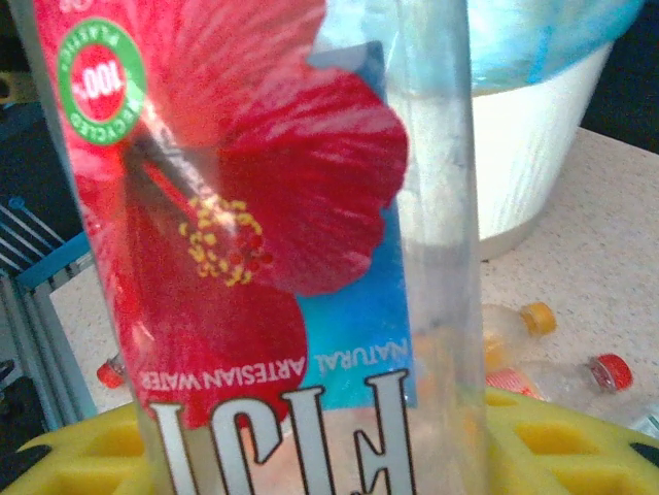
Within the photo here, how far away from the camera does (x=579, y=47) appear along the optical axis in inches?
9.88

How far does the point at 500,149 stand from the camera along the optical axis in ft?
1.05

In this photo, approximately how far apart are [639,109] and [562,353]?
328mm

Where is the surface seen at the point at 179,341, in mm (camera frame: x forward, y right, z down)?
(46, -17, 10)

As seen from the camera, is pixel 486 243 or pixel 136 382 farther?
pixel 486 243

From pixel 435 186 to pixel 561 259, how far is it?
46.5 centimetres

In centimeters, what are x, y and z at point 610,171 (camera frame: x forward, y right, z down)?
(50.1, 35.0, -10.0)

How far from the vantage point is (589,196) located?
486 mm

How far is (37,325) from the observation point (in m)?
0.56

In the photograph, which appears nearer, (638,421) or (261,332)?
(261,332)

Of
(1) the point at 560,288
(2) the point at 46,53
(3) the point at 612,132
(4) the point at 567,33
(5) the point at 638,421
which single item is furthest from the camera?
(3) the point at 612,132

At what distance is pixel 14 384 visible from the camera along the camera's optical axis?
48.9 cm

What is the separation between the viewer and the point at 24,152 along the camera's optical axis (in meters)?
0.56

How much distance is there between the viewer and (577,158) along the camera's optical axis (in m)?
0.52

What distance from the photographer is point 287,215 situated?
1.69 inches

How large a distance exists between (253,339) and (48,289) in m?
0.71

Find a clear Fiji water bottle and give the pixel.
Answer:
(257,237)

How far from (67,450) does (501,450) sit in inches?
2.64
